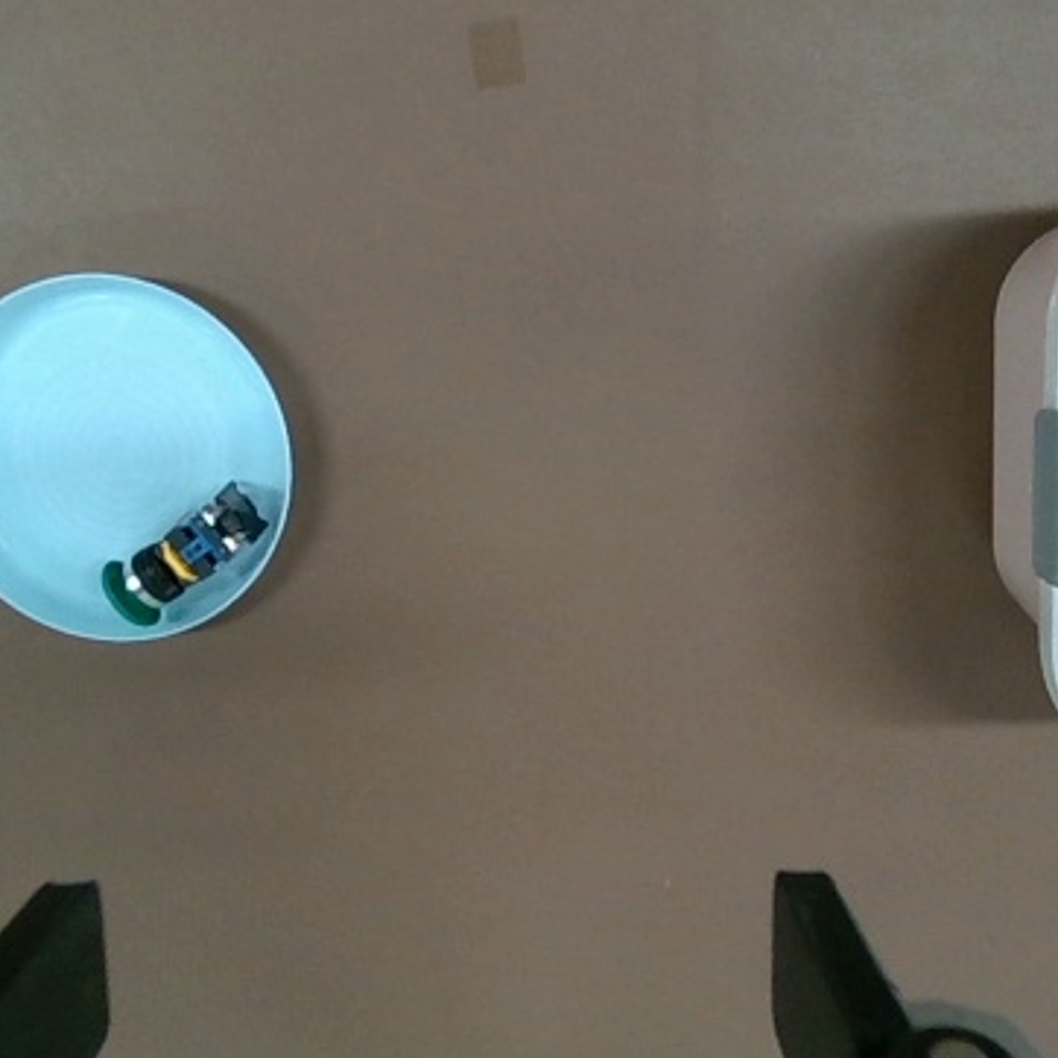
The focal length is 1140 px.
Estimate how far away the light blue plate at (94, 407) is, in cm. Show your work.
Physical size ≈ 18.2 cm
Edges: (108, 276), (108, 638)
Apparent size = 638 − 276 = 362 px
Distance = focal length × physical size / apparent size = 1140 × 18.2 / 362 = 57.3 cm
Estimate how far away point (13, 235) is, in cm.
55.3
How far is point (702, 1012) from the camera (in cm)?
61.9
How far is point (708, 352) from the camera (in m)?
0.548
